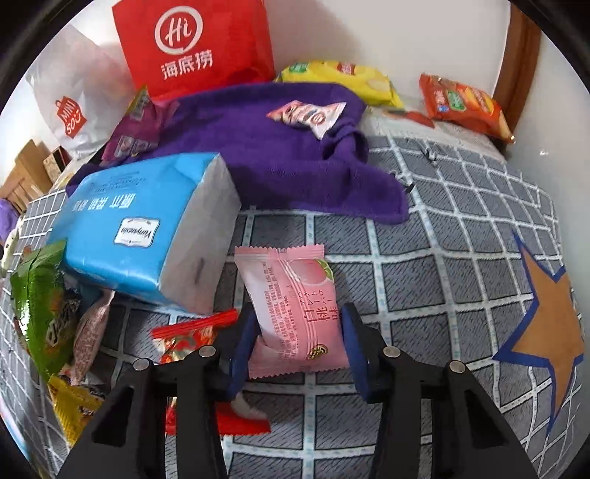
Tell me the distance from the camera to the surface at <437, 325>. Report lengths in m. 0.111 metres
Distance of the surface at <297, 151> from the lens, in m? 0.192 metres
How far off is the surface at <374, 191> from whoever took this picture, in m? 0.144 metres
Give the 3D distance separating the surface at <359, 104> and the surface at <437, 325>. Report lengths in m. 0.243 metres
